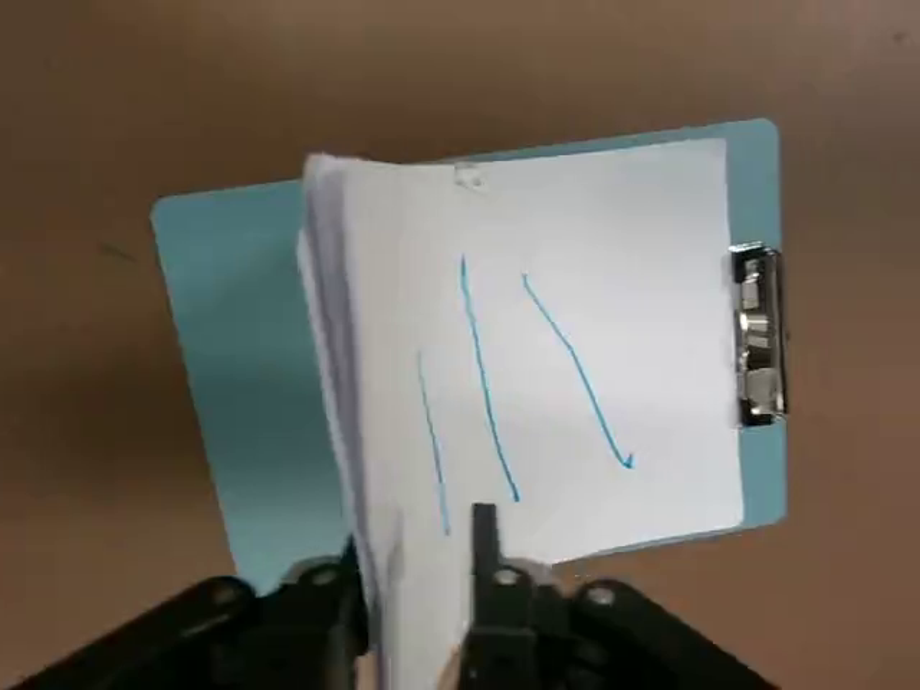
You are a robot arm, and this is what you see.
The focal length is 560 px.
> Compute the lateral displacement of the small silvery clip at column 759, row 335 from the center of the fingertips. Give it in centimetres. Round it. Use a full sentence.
Measured sideways from the fingers, the position of the small silvery clip at column 759, row 335 is 17 centimetres to the right.
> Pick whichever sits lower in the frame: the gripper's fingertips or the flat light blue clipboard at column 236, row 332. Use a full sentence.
In the frame, the gripper's fingertips appear lower than the flat light blue clipboard at column 236, row 332.
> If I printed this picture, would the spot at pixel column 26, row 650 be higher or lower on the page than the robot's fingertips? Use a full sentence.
The spot at pixel column 26, row 650 is lower in the picture.
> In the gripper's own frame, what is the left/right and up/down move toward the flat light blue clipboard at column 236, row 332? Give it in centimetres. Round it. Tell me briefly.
It's 11 centimetres to the left and 5 centimetres up.
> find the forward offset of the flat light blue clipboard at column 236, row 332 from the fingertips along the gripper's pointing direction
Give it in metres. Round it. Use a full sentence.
Counting only the direction the gripper points, the flat light blue clipboard at column 236, row 332 is ahead of the jaw tips by 0.12 metres.
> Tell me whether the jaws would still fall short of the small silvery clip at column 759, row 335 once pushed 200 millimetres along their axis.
No
